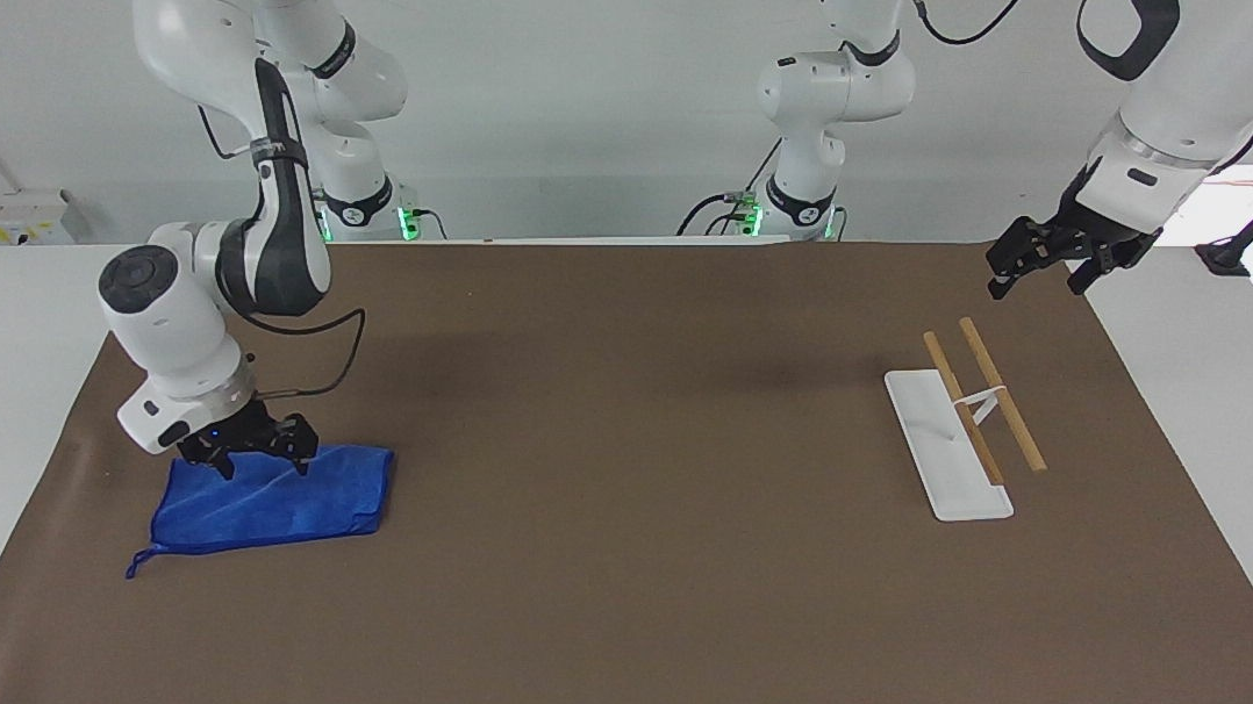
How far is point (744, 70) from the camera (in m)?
1.658
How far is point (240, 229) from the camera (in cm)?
70.3
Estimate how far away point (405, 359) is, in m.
1.097
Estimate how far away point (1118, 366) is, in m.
1.117
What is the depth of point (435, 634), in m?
0.855
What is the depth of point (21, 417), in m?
1.018
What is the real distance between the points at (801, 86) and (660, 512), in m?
0.696
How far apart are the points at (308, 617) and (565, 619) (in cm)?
31.1
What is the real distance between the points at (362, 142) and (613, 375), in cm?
59.1
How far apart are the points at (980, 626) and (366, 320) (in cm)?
96.3
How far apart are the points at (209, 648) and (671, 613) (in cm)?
54.9
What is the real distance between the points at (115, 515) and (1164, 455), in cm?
145.0
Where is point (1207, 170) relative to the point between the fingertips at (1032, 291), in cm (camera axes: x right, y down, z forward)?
1.6, -7.2, -19.8
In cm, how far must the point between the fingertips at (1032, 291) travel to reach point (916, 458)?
31.0
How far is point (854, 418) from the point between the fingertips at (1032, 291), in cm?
32.4
